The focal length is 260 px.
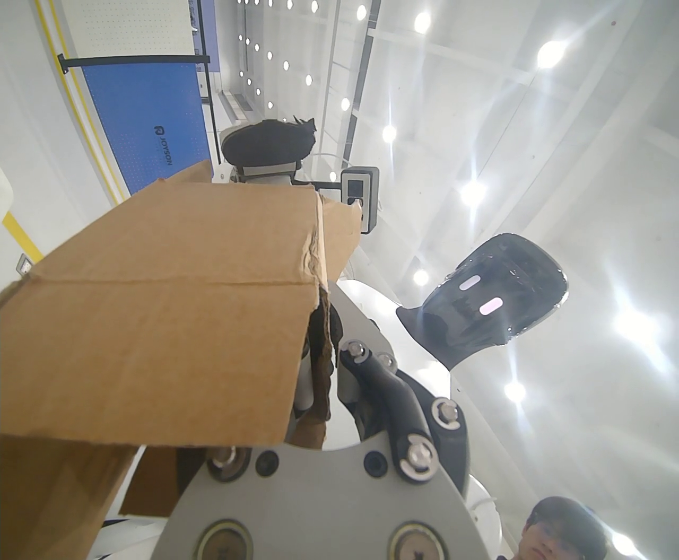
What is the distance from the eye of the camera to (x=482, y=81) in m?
3.328

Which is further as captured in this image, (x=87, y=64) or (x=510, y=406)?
(x=510, y=406)

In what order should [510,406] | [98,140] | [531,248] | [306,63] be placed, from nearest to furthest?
[531,248] → [98,140] → [510,406] → [306,63]

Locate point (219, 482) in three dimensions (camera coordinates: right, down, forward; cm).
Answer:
(-2.2, 4.2, 5.1)

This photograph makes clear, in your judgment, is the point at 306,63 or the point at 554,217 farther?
the point at 306,63

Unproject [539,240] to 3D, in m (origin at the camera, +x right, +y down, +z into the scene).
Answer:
(2.561, -0.522, 2.912)

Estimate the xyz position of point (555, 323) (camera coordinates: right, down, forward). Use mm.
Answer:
(2552, 437, 2680)

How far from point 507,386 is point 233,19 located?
8.942m

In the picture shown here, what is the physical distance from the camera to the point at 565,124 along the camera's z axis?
2613 millimetres

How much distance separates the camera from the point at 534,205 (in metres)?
3.040

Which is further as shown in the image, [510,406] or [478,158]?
[478,158]

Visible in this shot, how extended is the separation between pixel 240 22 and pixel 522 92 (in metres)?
6.284

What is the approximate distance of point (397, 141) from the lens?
458.8cm

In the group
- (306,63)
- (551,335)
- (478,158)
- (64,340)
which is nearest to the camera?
(64,340)

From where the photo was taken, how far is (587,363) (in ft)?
7.981

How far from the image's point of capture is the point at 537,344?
2863 mm

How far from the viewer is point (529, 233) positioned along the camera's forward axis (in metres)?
3.036

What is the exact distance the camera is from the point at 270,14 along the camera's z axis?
548.5 cm

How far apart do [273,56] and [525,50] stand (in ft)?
18.108

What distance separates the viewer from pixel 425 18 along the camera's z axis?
352.2cm

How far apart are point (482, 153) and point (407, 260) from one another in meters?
2.096

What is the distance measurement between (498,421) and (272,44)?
880.8 cm

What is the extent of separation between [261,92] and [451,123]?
5.196 meters
